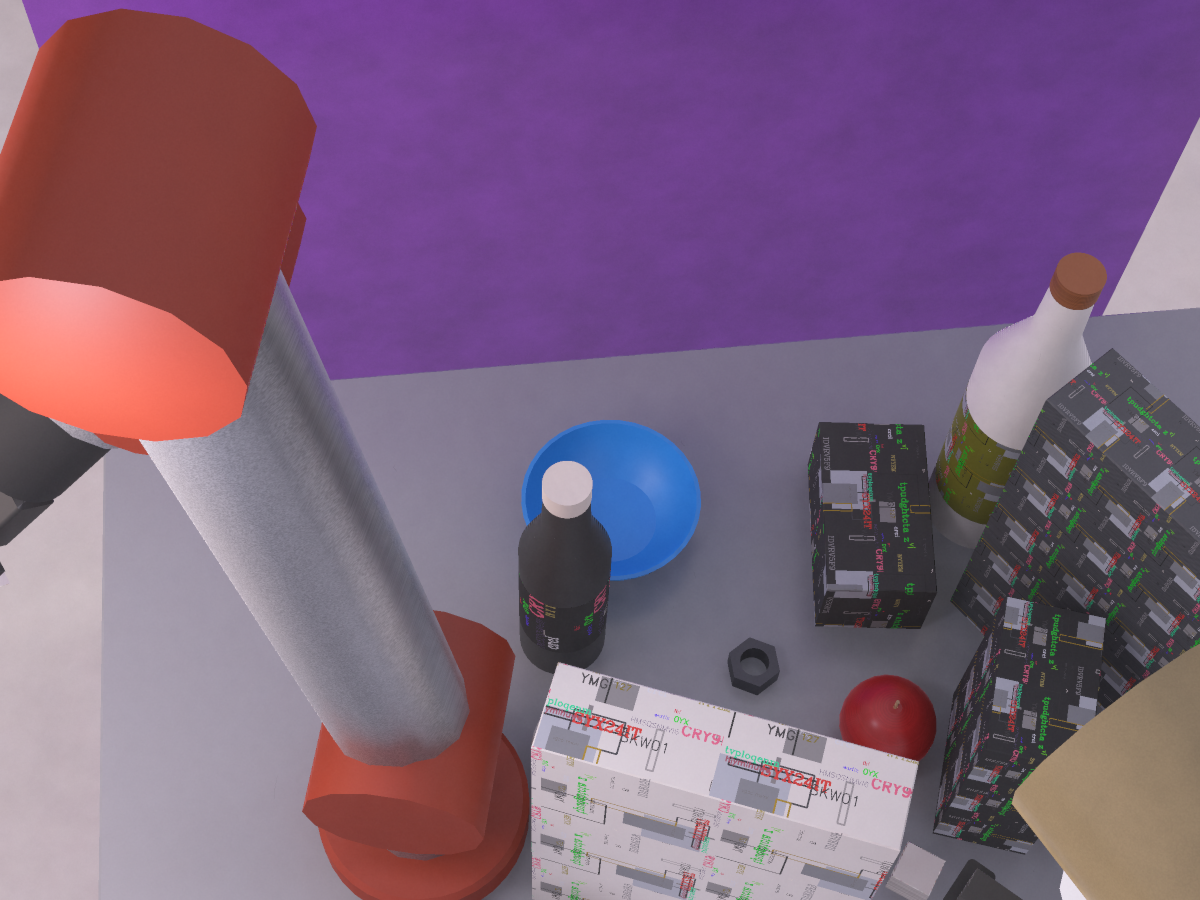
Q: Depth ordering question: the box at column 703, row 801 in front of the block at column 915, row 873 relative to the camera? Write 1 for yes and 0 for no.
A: 1
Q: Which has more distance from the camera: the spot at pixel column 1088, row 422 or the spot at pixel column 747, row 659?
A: the spot at pixel column 747, row 659
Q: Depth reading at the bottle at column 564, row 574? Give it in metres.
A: 1.17 metres
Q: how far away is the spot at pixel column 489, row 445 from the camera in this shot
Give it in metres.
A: 1.39 metres
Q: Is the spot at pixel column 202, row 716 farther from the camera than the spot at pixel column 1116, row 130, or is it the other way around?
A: the spot at pixel column 1116, row 130
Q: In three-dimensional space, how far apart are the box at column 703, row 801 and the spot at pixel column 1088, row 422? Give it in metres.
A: 0.32 metres
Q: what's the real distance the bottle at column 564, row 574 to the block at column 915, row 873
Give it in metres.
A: 0.30 metres
